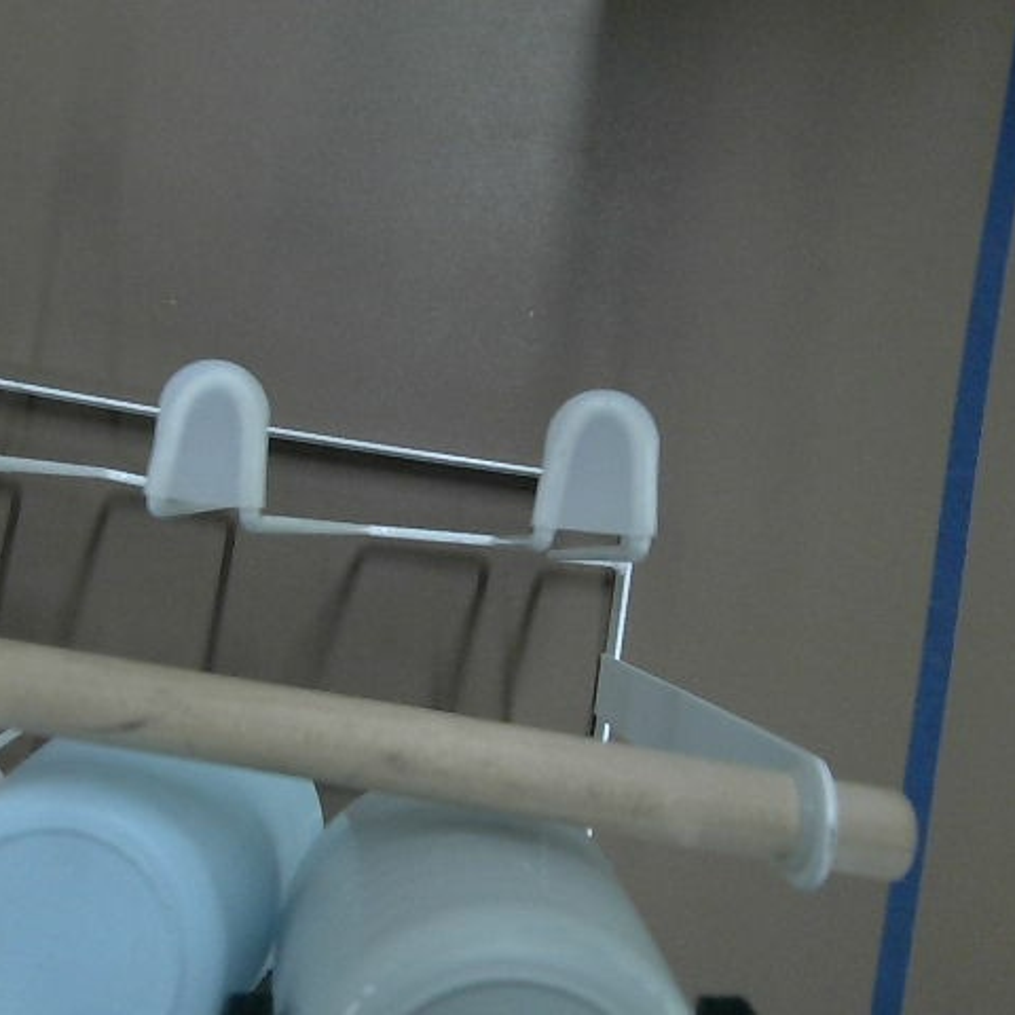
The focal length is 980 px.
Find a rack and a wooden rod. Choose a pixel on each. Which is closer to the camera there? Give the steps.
Rack: at (206, 436), depth ≈ 16.8 cm
Wooden rod: at (250, 730), depth ≈ 14.8 cm
Comparison: 14.8 < 16.8
Closer: wooden rod
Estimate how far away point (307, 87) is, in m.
0.34
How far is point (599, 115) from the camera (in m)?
0.33
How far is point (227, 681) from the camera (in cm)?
15.2
